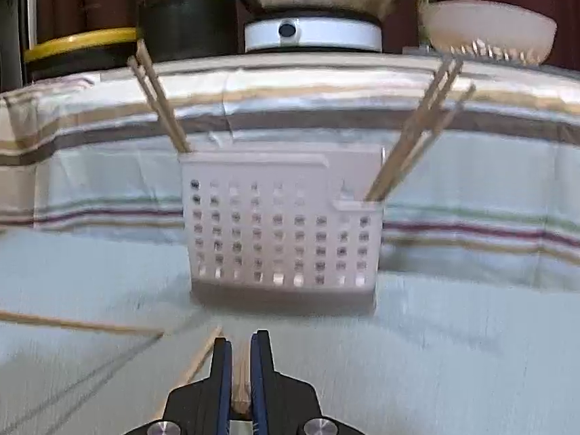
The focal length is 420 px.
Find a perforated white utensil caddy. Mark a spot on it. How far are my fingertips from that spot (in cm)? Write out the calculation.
Where the fingertips would meet: pixel (242, 361), depth ≈ 12.9 cm
Perforated white utensil caddy: pixel (281, 230), depth ≈ 36.1 cm
Forward = object depth − fingertip depth = 36.1 − 12.9 = 23.2 cm
Right of the fingertips ≈ 3.6 cm
Down from the fingertips ≈ -5.2 cm
Total distance = √(forward² + right² + down²) = √(23.2² + 3.6² + (-5.2)²) = 24.0 cm
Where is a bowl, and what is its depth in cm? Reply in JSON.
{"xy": [496, 31], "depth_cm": 43.8}
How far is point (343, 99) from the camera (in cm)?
49.0
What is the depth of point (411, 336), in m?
0.333
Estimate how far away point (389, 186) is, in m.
0.329
